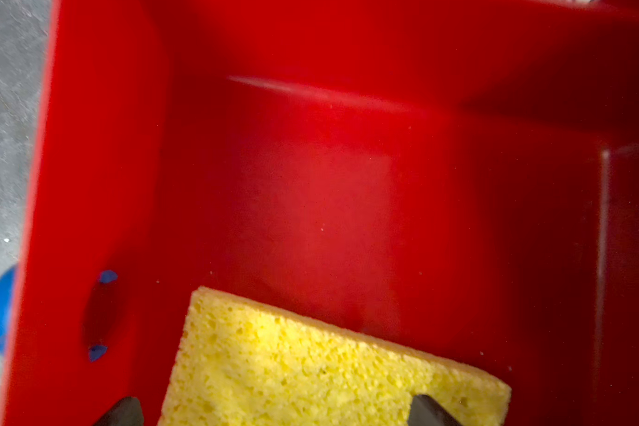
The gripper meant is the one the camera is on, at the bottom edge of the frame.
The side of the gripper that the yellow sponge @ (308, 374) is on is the right.
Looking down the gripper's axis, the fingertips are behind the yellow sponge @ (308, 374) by 2.6 cm.
